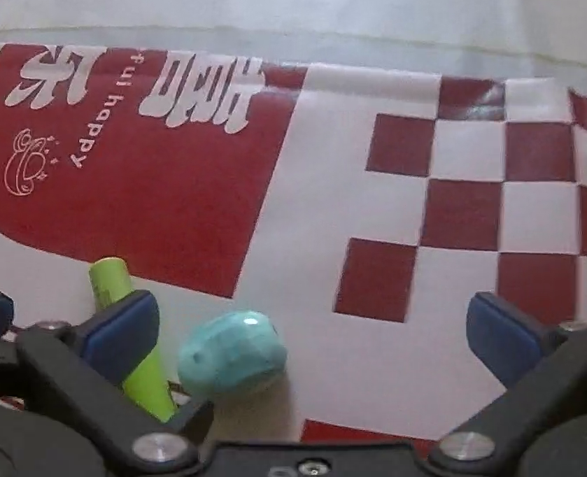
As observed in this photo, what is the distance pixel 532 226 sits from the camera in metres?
0.192

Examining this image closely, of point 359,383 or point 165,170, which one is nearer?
point 359,383

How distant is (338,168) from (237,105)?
0.204 feet

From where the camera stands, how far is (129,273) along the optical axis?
0.697ft

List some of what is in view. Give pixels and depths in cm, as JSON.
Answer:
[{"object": "green marker", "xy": [149, 384], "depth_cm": 17.5}, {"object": "red panel", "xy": [131, 159], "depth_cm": 23.9}]

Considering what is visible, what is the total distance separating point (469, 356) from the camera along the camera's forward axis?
178 millimetres

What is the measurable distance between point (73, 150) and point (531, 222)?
0.713 ft

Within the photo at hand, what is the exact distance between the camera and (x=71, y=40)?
0.949 ft

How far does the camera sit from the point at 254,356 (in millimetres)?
172

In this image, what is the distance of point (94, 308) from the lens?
0.207m

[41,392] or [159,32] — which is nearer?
[41,392]

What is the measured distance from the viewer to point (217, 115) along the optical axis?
0.245 meters

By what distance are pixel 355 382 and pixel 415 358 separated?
2.3 centimetres

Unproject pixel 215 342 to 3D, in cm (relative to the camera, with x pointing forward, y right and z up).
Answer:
(17.4, -2.7, -3.6)

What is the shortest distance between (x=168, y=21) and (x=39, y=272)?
6.46 inches

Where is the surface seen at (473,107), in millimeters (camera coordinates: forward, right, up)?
(227, 84, 60)

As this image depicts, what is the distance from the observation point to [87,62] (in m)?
0.276

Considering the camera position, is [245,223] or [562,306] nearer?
[562,306]
